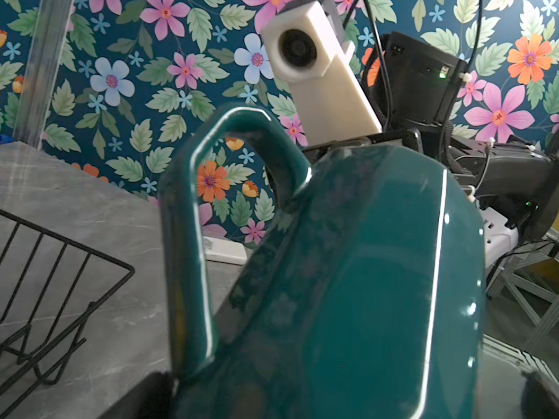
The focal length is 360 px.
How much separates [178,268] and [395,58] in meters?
0.235

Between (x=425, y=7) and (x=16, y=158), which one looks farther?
(x=16, y=158)

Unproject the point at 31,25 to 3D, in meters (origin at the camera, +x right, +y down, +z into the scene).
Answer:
(-0.448, -0.324, 0.749)

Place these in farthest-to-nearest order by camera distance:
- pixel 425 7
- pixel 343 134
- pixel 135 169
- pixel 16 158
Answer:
pixel 135 169, pixel 16 158, pixel 425 7, pixel 343 134

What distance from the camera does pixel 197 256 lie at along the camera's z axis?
0.287 ft

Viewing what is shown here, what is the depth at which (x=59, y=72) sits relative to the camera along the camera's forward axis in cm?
81.2

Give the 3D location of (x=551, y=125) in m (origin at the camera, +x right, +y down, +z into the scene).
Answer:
(0.568, -0.163, 0.641)

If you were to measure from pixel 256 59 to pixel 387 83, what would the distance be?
1.707ft

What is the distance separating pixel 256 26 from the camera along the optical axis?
27.80 inches

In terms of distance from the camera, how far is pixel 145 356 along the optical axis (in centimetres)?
49.0

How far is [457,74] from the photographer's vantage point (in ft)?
0.859

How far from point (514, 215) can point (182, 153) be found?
48.3cm

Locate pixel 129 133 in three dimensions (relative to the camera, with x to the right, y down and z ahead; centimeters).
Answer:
(-30.7, -15.5, 82.7)

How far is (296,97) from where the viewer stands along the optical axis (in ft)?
0.720

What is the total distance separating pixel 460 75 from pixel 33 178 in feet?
2.391

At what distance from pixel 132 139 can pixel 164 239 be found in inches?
31.73

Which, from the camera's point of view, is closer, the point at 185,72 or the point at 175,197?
the point at 175,197

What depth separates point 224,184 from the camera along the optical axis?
0.826m

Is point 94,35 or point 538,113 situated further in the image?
point 94,35

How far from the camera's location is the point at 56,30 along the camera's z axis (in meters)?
0.767

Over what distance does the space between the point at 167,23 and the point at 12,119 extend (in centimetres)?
35.8

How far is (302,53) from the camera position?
19.8 cm

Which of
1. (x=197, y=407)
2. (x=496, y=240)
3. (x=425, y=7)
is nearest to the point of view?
(x=197, y=407)
